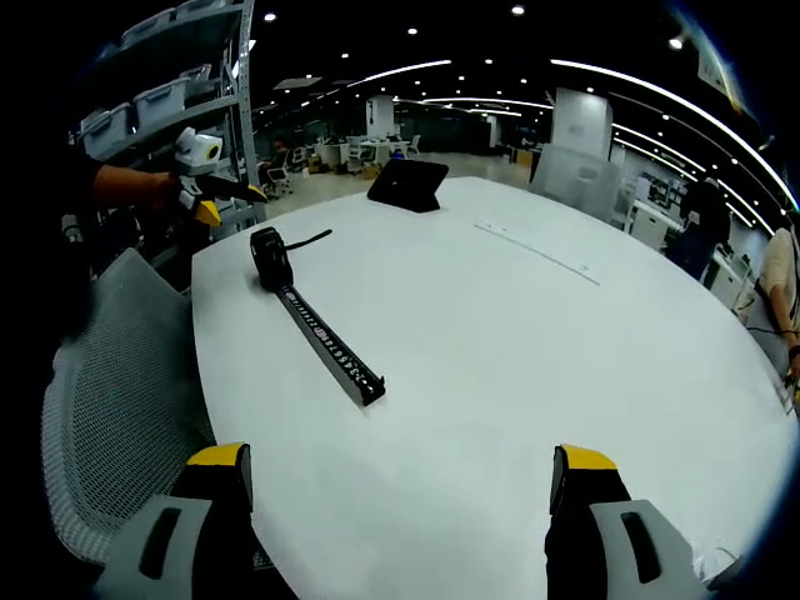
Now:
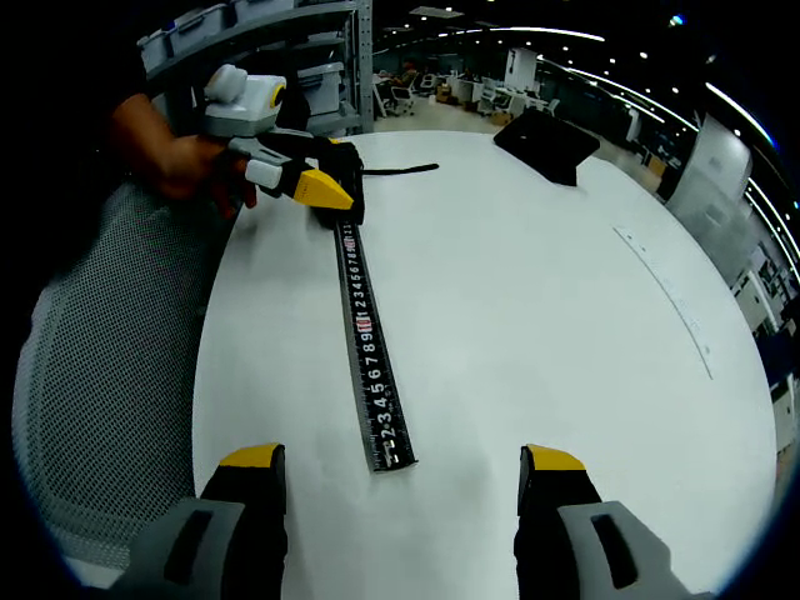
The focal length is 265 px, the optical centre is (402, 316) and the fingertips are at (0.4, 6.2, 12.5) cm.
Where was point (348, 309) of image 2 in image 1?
[314, 338]
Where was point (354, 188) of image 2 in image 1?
[282, 259]
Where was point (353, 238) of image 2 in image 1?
[292, 293]
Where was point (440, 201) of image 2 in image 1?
[342, 259]
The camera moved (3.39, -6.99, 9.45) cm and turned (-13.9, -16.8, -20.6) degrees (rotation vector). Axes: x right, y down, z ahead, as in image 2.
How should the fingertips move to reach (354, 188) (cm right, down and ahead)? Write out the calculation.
Same point in image 1: (282, 259)
Lens distortion: too large to triangulate
Depth ≈ 24.9 cm
Right of the camera ≈ -5.0 cm
Down from the camera ≈ -13.3 cm
Offset = (right, down, depth) − fingertips = (-5.0, -13.3, 24.9) − (0.4, 6.2, 12.5) = (-5.4, -19.5, 12.4) cm
Between the fingers? no
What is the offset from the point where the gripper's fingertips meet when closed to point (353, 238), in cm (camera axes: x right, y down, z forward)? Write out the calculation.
Same point in image 1: (292, 293)
Lens distortion: too large to triangulate
Depth ≈ 24.2 cm
Right of the camera ≈ -4.7 cm
Down from the camera ≈ -7.5 cm
Offset = (right, down, depth) − fingertips = (-4.7, -7.5, 24.2) − (0.4, 6.2, 12.5) = (-5.1, -13.7, 11.7) cm
Between the fingers? no
